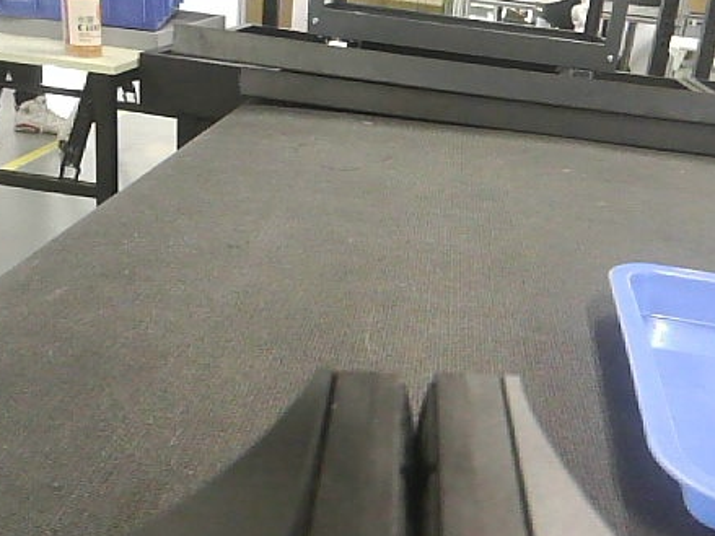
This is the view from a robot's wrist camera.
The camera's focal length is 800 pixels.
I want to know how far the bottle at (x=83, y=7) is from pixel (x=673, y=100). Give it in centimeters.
The distance is about 93.5 centimeters.
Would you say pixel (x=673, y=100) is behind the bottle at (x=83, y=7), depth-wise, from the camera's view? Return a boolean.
false
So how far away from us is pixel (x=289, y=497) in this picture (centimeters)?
Around 8.3 centimeters.
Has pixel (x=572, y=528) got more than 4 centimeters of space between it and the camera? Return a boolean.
true
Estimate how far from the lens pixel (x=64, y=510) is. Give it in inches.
The depth is 12.3 inches.
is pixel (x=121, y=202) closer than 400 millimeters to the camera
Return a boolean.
false
